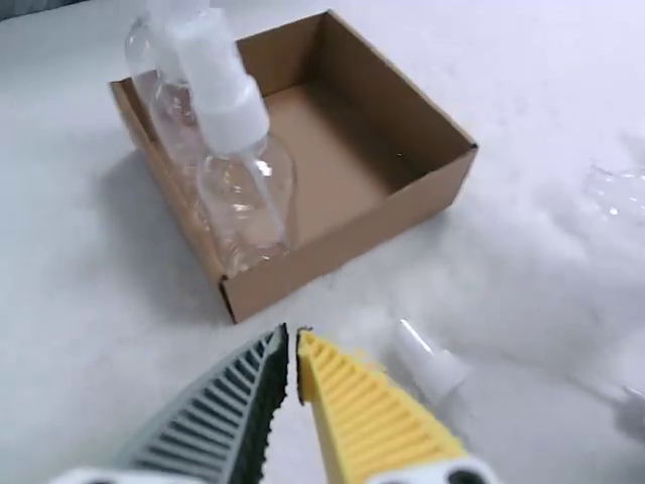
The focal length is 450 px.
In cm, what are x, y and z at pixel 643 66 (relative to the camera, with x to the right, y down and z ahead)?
(28.1, -15.6, 39.8)

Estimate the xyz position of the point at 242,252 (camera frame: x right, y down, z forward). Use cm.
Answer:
(-5.1, 0.6, 28.6)

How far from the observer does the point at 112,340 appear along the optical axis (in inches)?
10.92

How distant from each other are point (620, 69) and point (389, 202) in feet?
0.923

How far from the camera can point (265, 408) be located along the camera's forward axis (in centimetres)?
10.2

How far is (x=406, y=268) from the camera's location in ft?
1.011

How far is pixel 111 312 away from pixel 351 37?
0.258 metres

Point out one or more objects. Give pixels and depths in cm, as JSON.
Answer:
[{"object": "cardboard box", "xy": [402, 202], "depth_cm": 28.3}]

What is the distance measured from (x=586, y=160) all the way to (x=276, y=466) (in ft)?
1.004

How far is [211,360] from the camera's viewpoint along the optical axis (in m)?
0.269

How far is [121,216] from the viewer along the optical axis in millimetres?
321

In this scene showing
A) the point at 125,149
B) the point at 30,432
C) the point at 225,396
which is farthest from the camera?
the point at 125,149

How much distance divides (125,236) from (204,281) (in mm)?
67

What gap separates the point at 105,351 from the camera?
0.274m

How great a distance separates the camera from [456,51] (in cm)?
42.0

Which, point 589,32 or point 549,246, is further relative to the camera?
point 589,32

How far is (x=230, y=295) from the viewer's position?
25.6 cm
